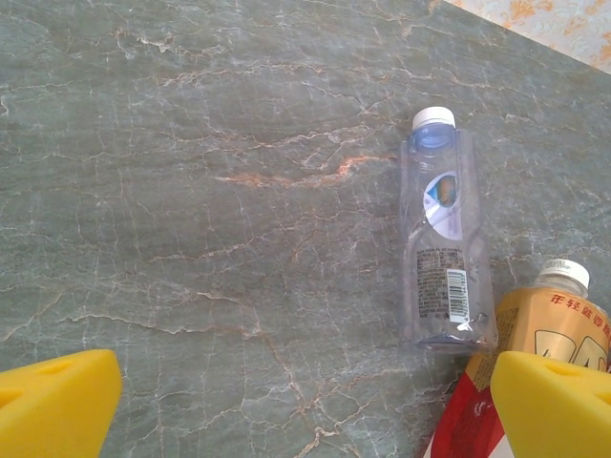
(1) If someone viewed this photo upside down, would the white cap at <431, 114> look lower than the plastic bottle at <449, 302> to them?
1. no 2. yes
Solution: 2
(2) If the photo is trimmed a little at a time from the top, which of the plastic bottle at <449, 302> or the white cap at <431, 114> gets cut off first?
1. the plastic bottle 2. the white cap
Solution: 2
